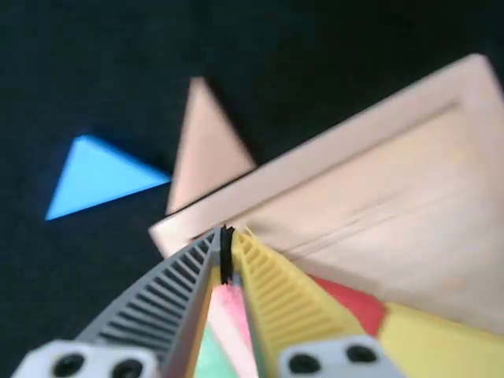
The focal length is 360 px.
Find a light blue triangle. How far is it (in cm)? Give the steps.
Location: (98, 176)
Endpoints: (87, 135), (108, 201)
Apparent span = √((108 − 87)² + (201 − 135)²) = 69 px
Real span ≈ 2.2 cm
Depth = focal length × real span ÷ apparent span = 360 × 2.2 ÷ 69 = 11.5 cm
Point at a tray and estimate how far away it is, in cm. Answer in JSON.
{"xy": [409, 181], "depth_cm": 11.5}
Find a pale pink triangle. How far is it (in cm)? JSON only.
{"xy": [206, 150], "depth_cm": 11.2}
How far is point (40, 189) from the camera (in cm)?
12.7
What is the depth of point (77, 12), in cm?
11.4
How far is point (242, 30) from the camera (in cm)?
11.1
